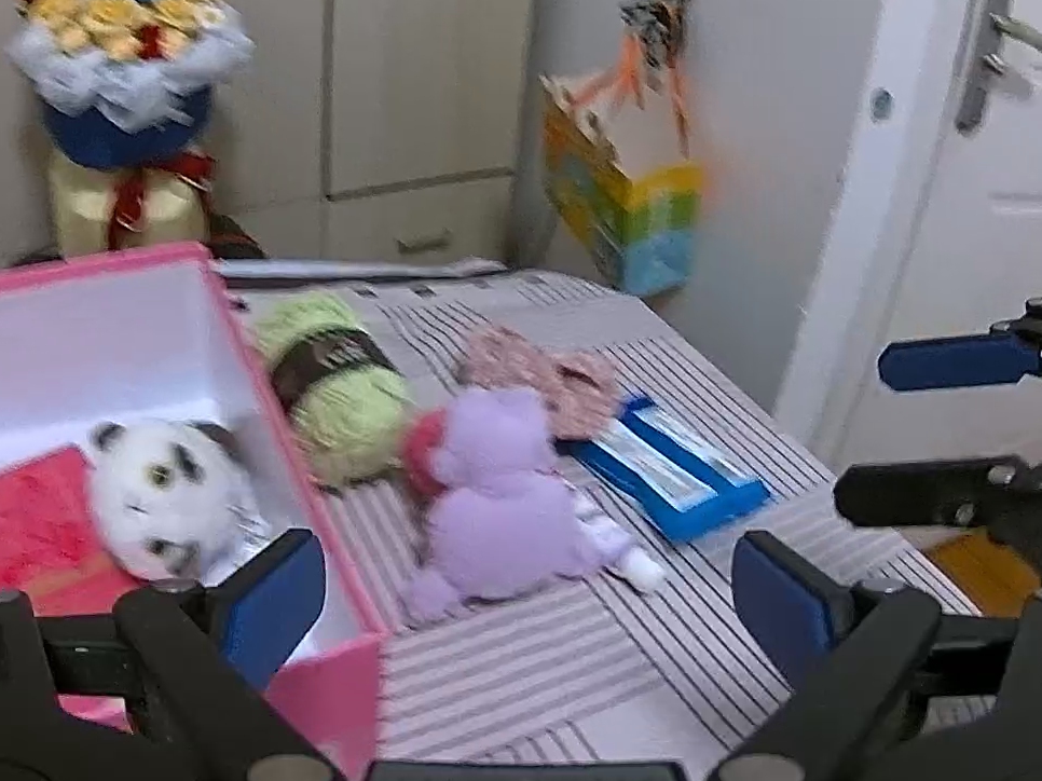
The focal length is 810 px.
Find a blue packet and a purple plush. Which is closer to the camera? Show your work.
Blue packet: at (687, 485), depth ≈ 45.0 cm
Purple plush: at (502, 524), depth ≈ 37.1 cm
Compare the depths: 37.1 < 45.0
Answer: purple plush
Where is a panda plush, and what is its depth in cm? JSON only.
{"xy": [166, 490], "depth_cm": 32.8}
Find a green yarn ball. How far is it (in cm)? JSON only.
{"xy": [352, 416], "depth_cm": 41.8}
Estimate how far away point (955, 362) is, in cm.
25.0
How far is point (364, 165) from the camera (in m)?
1.213
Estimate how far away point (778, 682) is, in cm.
36.1
